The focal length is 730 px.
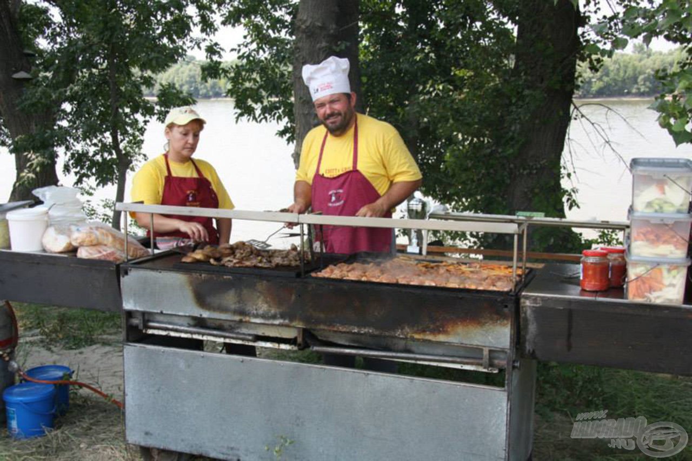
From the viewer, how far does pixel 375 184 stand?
11.8 ft

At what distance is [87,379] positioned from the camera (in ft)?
15.3

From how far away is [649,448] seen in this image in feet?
11.7

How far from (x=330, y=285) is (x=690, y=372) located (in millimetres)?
1270

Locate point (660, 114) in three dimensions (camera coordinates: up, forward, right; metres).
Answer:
(0.46, 2.91, 1.26)

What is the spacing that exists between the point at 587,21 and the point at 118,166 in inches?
219

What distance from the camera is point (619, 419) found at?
398cm

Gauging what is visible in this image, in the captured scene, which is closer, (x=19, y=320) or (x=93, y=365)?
(x=93, y=365)

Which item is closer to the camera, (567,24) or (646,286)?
(646,286)

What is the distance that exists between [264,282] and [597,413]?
7.24 feet

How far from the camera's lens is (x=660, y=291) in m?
2.39

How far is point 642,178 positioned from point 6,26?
8869 millimetres

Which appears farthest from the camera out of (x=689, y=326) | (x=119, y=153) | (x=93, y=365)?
(x=119, y=153)

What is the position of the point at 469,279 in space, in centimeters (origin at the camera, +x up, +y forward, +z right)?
(-18, 274, 47)

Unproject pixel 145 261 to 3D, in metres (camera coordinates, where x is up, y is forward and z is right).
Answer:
(-0.14, 3.21, -0.88)

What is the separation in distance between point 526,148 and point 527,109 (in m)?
0.43

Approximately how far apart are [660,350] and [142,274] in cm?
204

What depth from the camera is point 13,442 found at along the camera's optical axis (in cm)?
366

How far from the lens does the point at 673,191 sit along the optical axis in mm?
2375

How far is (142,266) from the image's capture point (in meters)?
3.11

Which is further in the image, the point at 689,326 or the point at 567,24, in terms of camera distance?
the point at 567,24

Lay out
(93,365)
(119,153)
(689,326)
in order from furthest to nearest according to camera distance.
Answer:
(119,153) → (93,365) → (689,326)

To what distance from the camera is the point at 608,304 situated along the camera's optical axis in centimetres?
243
